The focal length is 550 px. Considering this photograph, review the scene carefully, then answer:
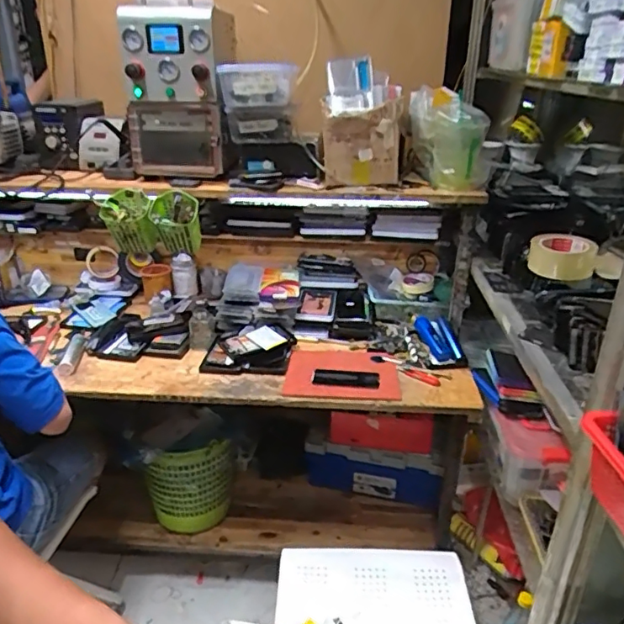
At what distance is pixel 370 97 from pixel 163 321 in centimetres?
73.4

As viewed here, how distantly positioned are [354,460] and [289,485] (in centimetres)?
24.2

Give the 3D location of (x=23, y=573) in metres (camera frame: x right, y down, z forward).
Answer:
(-0.187, 0.169, 0.356)

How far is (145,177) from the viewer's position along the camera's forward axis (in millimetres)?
1279

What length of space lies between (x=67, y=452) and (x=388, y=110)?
1065mm

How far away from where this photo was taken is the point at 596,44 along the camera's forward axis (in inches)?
31.02

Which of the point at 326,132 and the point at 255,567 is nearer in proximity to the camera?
the point at 326,132

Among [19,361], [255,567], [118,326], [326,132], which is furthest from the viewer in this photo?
[255,567]

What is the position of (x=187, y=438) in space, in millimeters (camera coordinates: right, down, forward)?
(-328, 333, 1444)

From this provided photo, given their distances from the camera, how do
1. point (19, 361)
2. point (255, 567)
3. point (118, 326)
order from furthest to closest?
point (255, 567)
point (118, 326)
point (19, 361)

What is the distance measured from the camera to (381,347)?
1378 mm

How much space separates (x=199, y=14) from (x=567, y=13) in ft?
2.162

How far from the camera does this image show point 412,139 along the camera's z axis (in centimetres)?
127.8

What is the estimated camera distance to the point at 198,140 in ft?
3.921

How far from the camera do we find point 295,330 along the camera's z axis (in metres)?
1.408

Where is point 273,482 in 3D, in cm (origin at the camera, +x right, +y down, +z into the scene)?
(-12.3, 54.5, 176.0)

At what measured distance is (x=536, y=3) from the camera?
1050 mm

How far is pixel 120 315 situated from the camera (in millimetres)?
1457

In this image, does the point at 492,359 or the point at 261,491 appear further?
the point at 261,491

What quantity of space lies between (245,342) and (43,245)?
0.699m

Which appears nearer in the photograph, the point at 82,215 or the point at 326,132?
the point at 326,132

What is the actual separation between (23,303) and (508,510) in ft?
4.451

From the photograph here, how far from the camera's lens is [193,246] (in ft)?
4.186
